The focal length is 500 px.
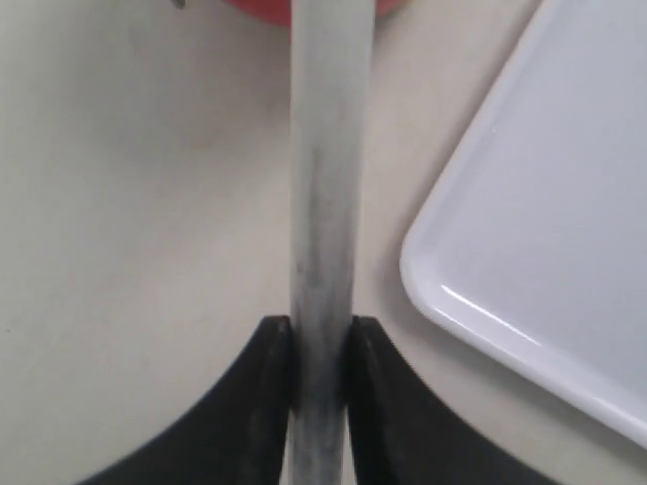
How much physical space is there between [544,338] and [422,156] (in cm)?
10.4

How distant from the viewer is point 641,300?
23.8 centimetres

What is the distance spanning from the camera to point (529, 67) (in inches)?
9.03

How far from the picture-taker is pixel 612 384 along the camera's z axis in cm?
24.4

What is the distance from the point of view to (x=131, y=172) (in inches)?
10.32

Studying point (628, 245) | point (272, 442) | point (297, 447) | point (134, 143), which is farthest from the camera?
point (134, 143)

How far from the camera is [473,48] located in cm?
23.2

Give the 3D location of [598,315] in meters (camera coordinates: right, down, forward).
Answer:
(0.128, 0.034, 0.241)

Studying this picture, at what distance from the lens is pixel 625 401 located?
24.4 centimetres

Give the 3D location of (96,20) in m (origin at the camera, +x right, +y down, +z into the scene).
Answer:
(-0.115, -0.113, 0.253)

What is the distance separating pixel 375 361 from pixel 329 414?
2.5 cm

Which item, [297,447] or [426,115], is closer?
[297,447]

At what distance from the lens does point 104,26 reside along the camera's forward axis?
253mm

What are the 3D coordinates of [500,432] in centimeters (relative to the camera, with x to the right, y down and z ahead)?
(8.7, 9.3, 25.7)

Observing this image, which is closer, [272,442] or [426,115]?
[272,442]

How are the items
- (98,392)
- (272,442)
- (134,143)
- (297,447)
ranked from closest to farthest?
(272,442), (297,447), (134,143), (98,392)

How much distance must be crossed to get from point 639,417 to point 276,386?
0.23 metres

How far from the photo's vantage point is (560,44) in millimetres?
227

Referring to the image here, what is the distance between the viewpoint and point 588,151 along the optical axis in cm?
23.2

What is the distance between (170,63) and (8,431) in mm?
225

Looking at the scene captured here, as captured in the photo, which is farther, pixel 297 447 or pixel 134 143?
pixel 134 143

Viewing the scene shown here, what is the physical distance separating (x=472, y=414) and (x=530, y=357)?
1.62 inches

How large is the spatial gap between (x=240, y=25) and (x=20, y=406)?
9.49 inches
